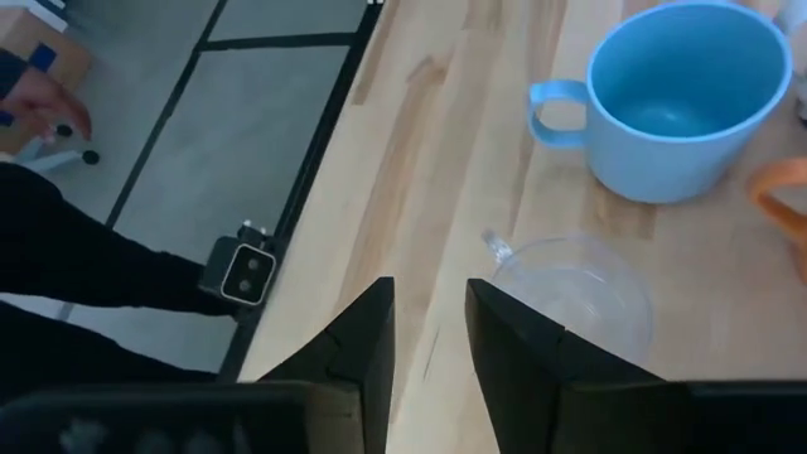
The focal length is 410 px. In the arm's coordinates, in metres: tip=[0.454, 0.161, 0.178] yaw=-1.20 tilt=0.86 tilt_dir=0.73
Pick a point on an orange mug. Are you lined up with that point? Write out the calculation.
Orange mug: at (783, 172)
Going straight down, the gripper lands at: (527, 367)
Error right in the image ≈ 0.129 m
Error up in the image ≈ 0.069 m
Image right, in the arm's axes = (cos(yaw), sin(yaw)) = (cos(-1.20), sin(-1.20)) = (0.362, -0.932)
Image up, in the arm's axes = (-sin(yaw), cos(yaw)) = (0.932, 0.362)
Move = error right × image right + error up × image up = 0.129 × (0.362, -0.932) + 0.069 × (0.932, 0.362) = (0.111, -0.095) m
Target = tip + move = (0.454, 0.161) + (0.111, -0.095) = (0.565, 0.066) m
Distance to move = √(0.111² + (-0.095)²) = 0.146 m
Lined up (within 0.02 m)? 0.146 ≥ 0.02, so no
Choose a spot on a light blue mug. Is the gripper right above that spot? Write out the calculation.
Light blue mug: at (682, 90)
Going straight down, the gripper lands at: (527, 367)
Error right in the image ≈ 0.118 m
Error up in the image ≈ 0.155 m
Image right, in the arm's axes = (cos(yaw), sin(yaw)) = (cos(-1.20), sin(-1.20)) = (0.362, -0.932)
Image up, in the arm's axes = (-sin(yaw), cos(yaw)) = (0.932, 0.362)
Move = error right × image right + error up × image up = 0.118 × (0.362, -0.932) + 0.155 × (0.932, 0.362) = (0.187, -0.054) m
Target = tip + move = (0.454, 0.161) + (0.187, -0.054) = (0.641, 0.107) m
Distance to move = √(0.187² + (-0.054)²) = 0.195 m
Lined up (within 0.02 m)? 0.195 ≥ 0.02, so no
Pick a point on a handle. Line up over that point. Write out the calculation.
Handle: at (570, 90)
Going straight down, the gripper lands at: (527, 367)
Error right in the image ≈ 0.051 m
Error up in the image ≈ 0.140 m
Image right, in the arm's axes = (cos(yaw), sin(yaw)) = (cos(-1.20), sin(-1.20)) = (0.362, -0.932)
Image up, in the arm's axes = (-sin(yaw), cos(yaw)) = (0.932, 0.362)
Move = error right × image right + error up × image up = 0.051 × (0.362, -0.932) + 0.140 × (0.932, 0.362) = (0.149, 0.003) m
Target = tip + move = (0.454, 0.161) + (0.149, 0.003) = (0.603, 0.164) m
Distance to move = √(0.149² + 0.003²) = 0.149 m
Lined up before the move (within 0.02 m)? 0.149 ≥ 0.02, so no
